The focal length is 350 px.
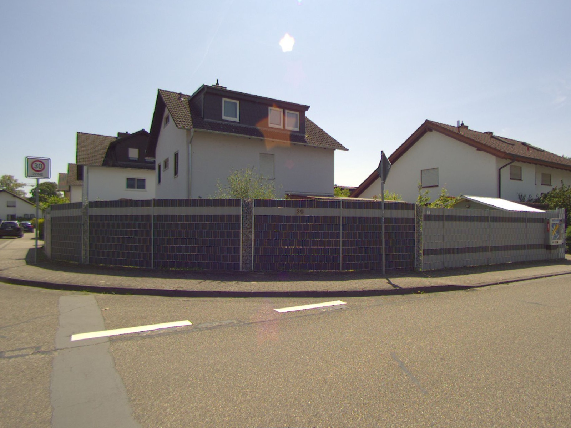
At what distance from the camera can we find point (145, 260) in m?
9.56

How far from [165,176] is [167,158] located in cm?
117

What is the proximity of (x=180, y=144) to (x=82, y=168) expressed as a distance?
79.3ft

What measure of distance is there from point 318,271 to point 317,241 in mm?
827

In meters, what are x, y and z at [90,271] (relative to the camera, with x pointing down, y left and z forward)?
(1.40, 4.93, 8.87)

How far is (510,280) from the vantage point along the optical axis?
9.32 m

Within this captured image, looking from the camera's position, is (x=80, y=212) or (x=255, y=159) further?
(x=255, y=159)

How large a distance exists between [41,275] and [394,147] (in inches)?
958

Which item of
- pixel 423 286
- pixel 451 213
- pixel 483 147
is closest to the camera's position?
pixel 423 286

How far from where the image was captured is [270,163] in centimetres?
1945

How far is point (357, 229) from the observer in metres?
9.68

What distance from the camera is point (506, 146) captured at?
22757 mm

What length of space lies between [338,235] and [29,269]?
824 centimetres

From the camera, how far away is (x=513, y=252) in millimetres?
13267

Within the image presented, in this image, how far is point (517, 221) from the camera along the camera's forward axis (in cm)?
1342

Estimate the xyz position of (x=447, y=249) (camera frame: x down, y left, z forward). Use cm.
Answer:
(109, -512, 1112)

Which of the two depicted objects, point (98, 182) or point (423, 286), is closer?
point (423, 286)

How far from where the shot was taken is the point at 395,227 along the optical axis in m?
10.1

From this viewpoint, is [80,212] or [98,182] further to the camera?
[98,182]

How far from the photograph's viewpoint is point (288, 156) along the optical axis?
20.0 metres

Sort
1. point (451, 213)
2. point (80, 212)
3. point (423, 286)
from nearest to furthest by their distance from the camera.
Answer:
point (423, 286)
point (80, 212)
point (451, 213)

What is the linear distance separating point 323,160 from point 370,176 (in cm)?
991

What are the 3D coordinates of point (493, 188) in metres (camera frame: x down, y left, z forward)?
(-1.52, -12.63, 21.38)
